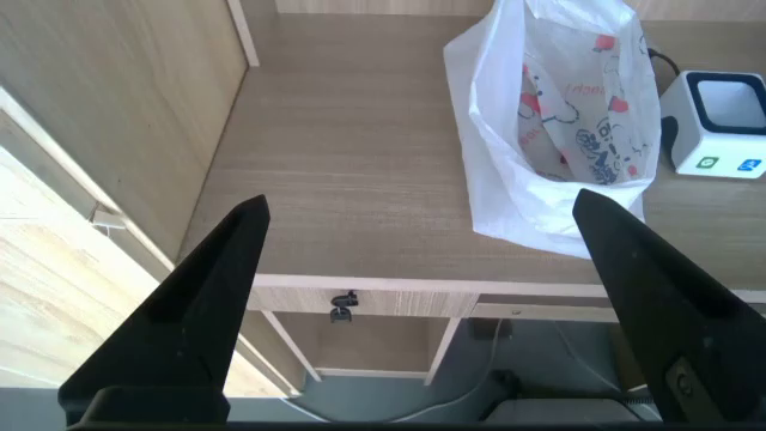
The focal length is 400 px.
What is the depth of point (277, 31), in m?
0.601
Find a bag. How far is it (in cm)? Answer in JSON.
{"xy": [552, 76], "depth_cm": 50.5}
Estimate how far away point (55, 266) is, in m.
0.356
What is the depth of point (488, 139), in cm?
33.6
